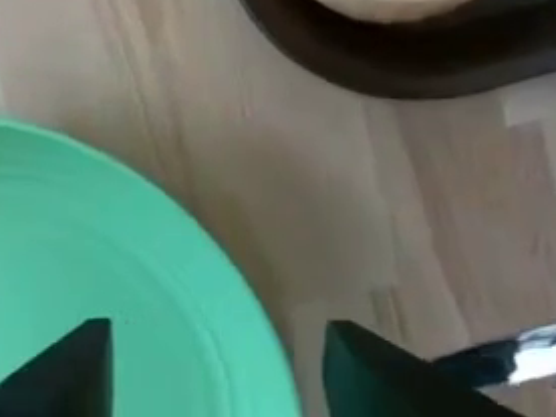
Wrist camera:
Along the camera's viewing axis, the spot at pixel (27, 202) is 0.251 meters out.
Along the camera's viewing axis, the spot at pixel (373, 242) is 0.247 meters out.
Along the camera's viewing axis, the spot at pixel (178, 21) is 0.241 meters out.
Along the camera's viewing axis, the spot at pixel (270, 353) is 0.220 meters out.
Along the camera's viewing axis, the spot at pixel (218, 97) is 0.244 meters out.
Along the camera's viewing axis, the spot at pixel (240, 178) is 0.248 meters out.
